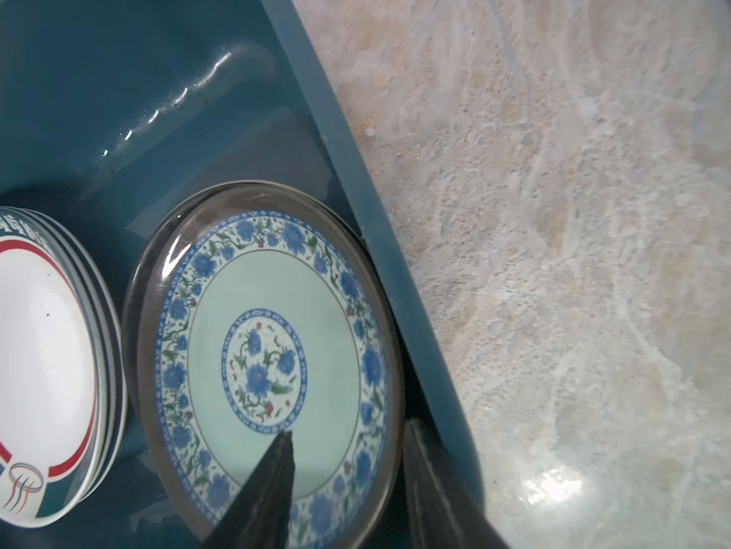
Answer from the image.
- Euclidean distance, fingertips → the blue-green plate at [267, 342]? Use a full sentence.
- From the fingertips, the distance to the blue-green plate at [267, 342] comes to 7.0 cm.
